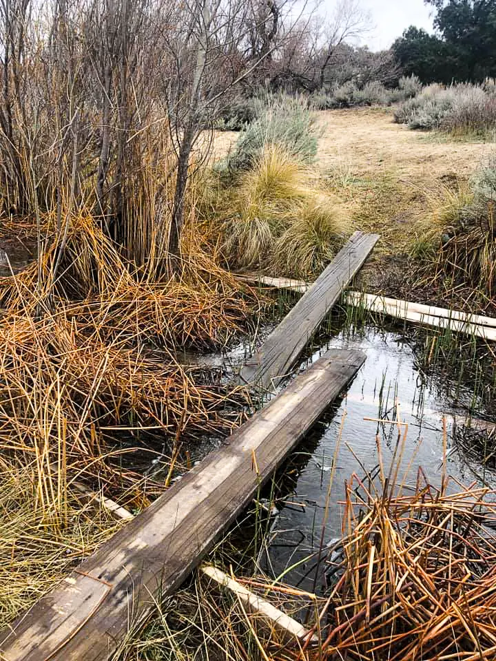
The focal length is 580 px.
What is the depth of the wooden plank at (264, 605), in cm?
176.3
